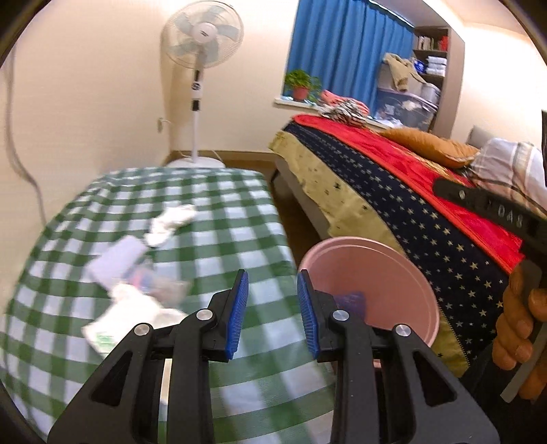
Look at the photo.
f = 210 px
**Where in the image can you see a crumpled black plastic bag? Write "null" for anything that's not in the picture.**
null

**Is a pale lilac wad in the frame?**
Yes

**From this vantage point, how far off is the green checked table at x=222, y=218? No need to be exact. Don't use digits. Write "null" for anything that's not in the picture.**
Three hundred fifty-four millimetres

**Does the photo show a white crumpled tissue?**
Yes

